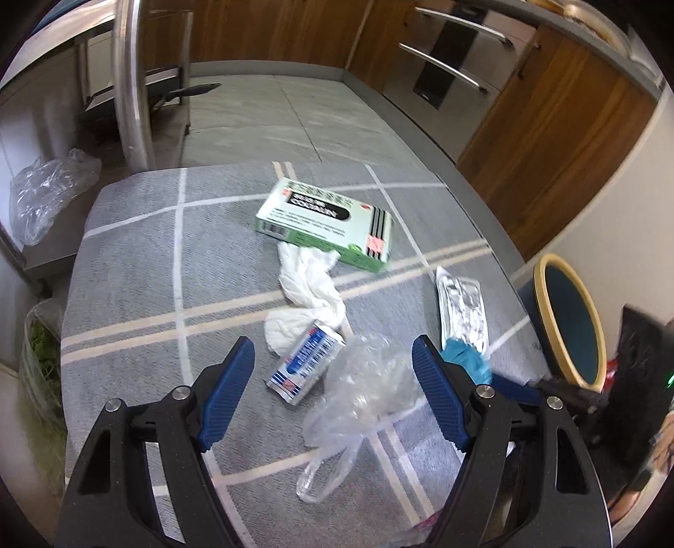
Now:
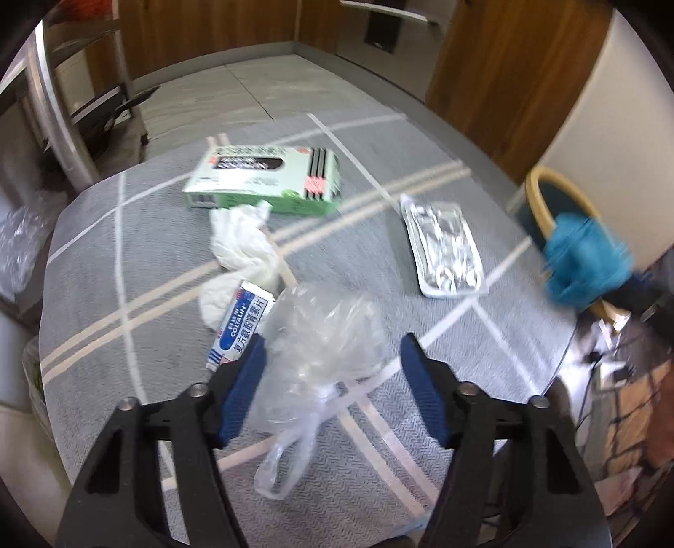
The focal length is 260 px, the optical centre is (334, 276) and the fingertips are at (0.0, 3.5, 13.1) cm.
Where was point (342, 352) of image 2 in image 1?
[395, 391]
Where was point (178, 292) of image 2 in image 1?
[241, 312]
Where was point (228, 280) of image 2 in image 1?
[298, 314]
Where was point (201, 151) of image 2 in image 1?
[269, 177]
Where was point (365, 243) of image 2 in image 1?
[405, 303]
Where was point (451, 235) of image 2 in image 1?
[470, 308]
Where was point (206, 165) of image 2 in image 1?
[279, 196]
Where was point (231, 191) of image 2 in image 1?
[303, 230]
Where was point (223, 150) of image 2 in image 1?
[295, 185]
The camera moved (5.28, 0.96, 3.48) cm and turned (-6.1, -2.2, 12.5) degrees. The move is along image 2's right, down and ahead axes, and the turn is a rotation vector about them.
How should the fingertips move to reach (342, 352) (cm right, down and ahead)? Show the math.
In image 1: (395, 391)
Lens distortion: too large to triangulate
Depth by eye ≈ 12.1 cm
Right of the camera ≈ 0.4 cm
Down from the camera ≈ 3.7 cm
Offset = (right, down, depth) − fingertips = (0.4, 3.7, 12.1) − (0.0, 3.5, 13.1) = (0.4, 0.2, -1.0) cm
If I closed now, would that point be between the fingertips? yes
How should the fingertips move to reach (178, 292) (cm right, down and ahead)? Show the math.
In image 1: (241, 312)
Lens distortion: too large to triangulate
Depth by eye ≈ 16.1 cm
Right of the camera ≈ -11.1 cm
Down from the camera ≈ 1.1 cm
Offset = (right, down, depth) − fingertips = (-11.1, 1.1, 16.1) − (0.0, 3.5, 13.1) = (-11.1, -2.4, 3.0) cm
If I closed now, would that point be between the fingertips? no
